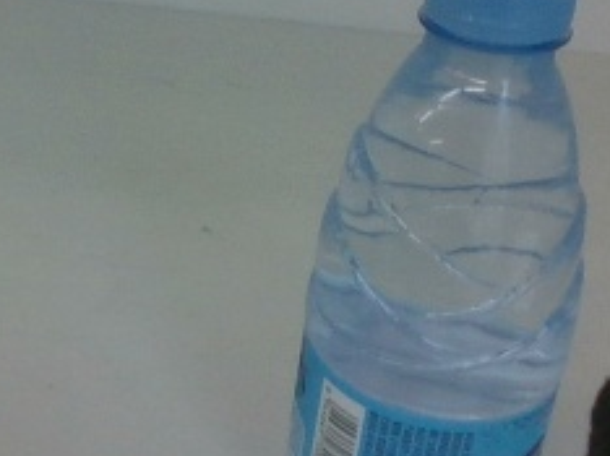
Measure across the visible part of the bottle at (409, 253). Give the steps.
True size ~ 6.1 cm
Edge pixels: (318, 235), (579, 287)
Apparent size = sqrt((579 - 318)**2 + (287 - 235)**2) = 266 px
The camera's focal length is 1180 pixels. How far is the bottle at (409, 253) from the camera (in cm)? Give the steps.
Depth = focal length * true size / apparent size = 1180 * 6.1 / 266 = 27.1 cm
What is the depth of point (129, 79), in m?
0.576
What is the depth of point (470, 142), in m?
0.251
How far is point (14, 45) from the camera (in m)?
0.602
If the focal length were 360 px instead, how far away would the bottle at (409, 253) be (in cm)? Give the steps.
Depth = focal length * true size / apparent size = 360 * 6.1 / 266 = 8.3 cm
